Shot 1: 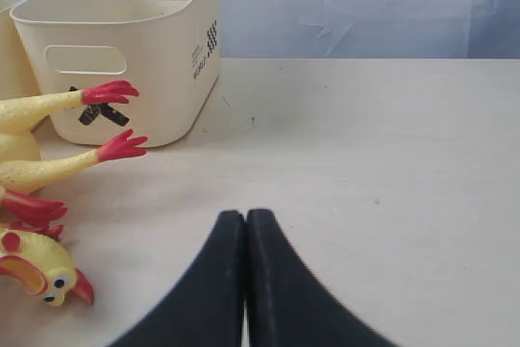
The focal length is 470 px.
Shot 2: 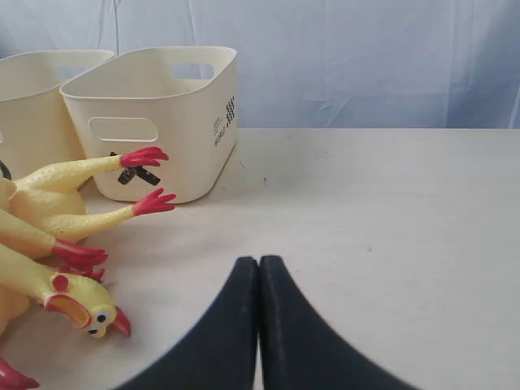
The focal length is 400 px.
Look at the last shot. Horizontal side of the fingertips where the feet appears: left
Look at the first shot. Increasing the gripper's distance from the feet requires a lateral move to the right.
